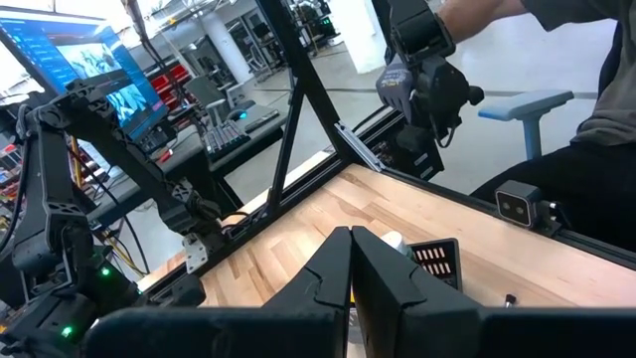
Measure the straight-line distance from the surface at (204, 223) to the surface at (479, 141).
A) 411cm
B) 880cm
C) 90cm
D) 192cm

D)

How far back from the surface at (204, 223) is the surface at (476, 163) along the optical axis?
A) 123cm
B) 57cm

A)

For my depth test, please say which of the surface at (610, 116) and the surface at (479, 141) is the farther object.
A) the surface at (610, 116)
B) the surface at (479, 141)

B)

Looking at this photo, is the surface at (349, 71) farther from the camera than the surface at (276, 317)?
A) No
B) Yes

B)

